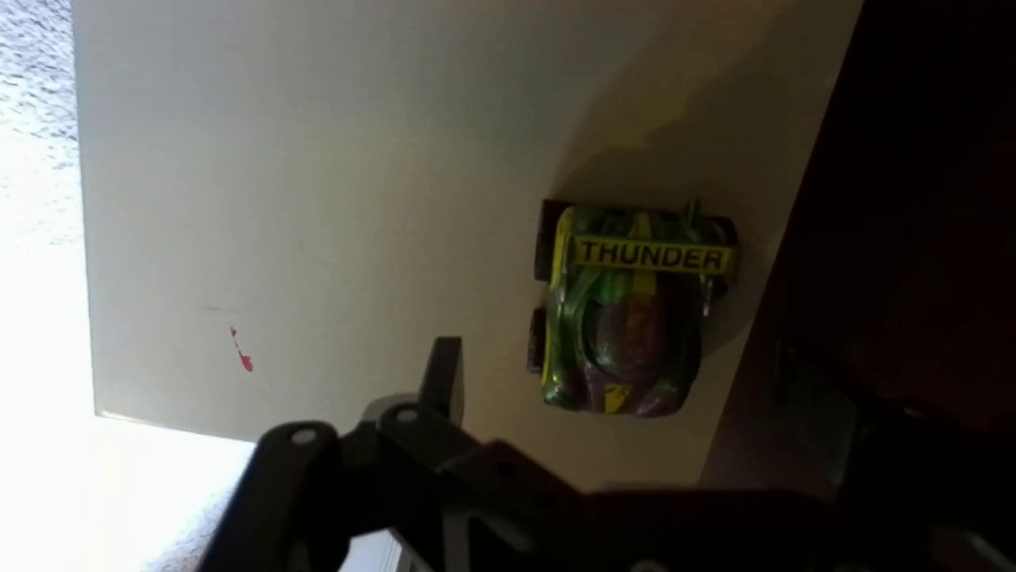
What's the depth of the toy car in this frame?
Roughly 0.180 meters.

Could you tell me whether the toy car would fit into a gap 0.11 meters wide? True or false?
True.

